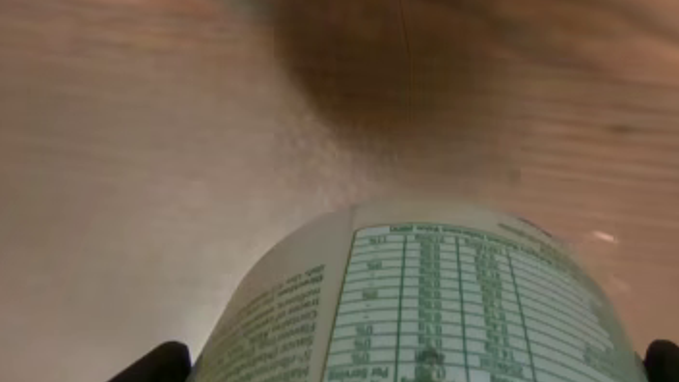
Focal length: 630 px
Of pixel <315, 136> and the pale round container located at <427, 361>, the camera is farther from pixel <315, 136>.
Pixel <560, 31> and the pale round container located at <427, 361> are 154 mm apart.
From the camera's viewpoint, the farther of pixel <348, 265> and pixel <41, 41> is pixel <41, 41>.
Comparing pixel <494, 253> and pixel <39, 27>, the more distant object is pixel <39, 27>.
The camera is separated from pixel <74, 93> by 186 mm.
The camera is separated from pixel <560, 31> by 188 mm.
